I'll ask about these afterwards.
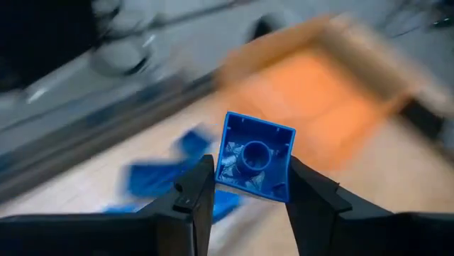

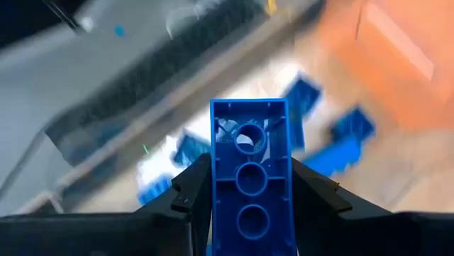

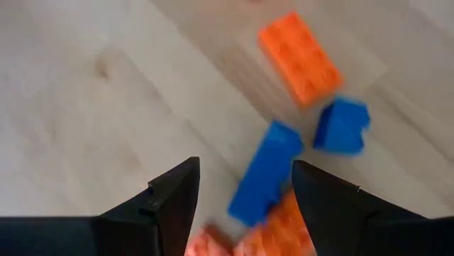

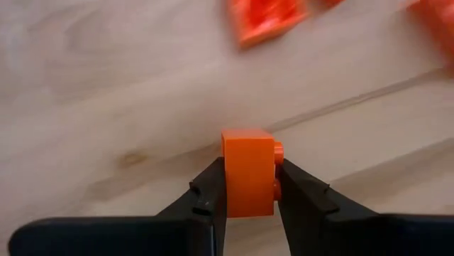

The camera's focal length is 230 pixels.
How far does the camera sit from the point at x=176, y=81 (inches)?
Depth: 5.1 inches.

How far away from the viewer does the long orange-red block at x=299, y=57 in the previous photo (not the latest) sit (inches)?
The camera is 6.1 inches from the long orange-red block at x=299, y=57 in the previous photo (not the latest).

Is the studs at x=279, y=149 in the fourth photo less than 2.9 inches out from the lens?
Nope.

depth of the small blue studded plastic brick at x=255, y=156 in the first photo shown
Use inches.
It's about 3.9 inches away.

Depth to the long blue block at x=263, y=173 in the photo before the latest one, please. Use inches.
The depth is 5.4 inches.

